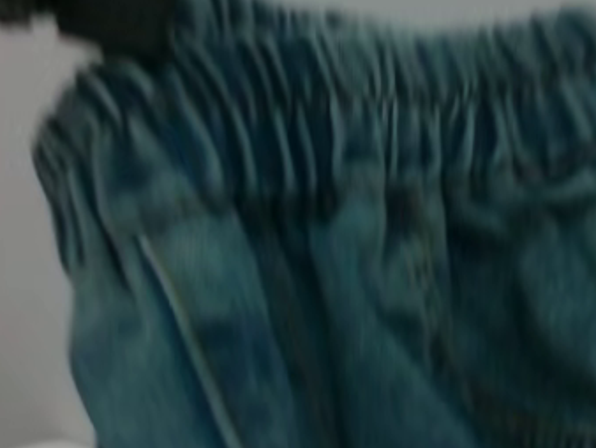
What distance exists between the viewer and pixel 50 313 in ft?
2.41

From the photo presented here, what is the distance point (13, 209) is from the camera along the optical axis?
728 millimetres

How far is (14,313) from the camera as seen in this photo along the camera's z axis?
75.2cm

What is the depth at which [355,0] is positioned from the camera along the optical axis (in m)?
0.46

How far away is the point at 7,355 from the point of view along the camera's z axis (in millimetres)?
766

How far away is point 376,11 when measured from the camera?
45.2 centimetres
